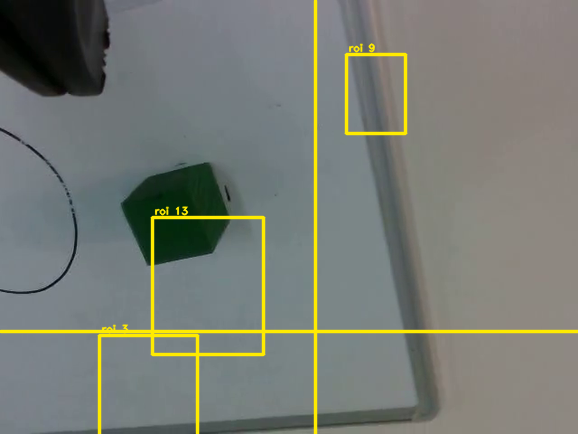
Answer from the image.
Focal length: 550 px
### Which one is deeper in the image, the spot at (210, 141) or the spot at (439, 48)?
The spot at (210, 141).

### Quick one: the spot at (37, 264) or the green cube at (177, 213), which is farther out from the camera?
The spot at (37, 264).

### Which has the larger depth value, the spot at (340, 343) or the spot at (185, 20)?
The spot at (340, 343).

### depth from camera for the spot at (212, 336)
About 0.476 m.

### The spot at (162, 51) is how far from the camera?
About 0.365 m.

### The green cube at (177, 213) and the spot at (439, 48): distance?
About 0.191 m.

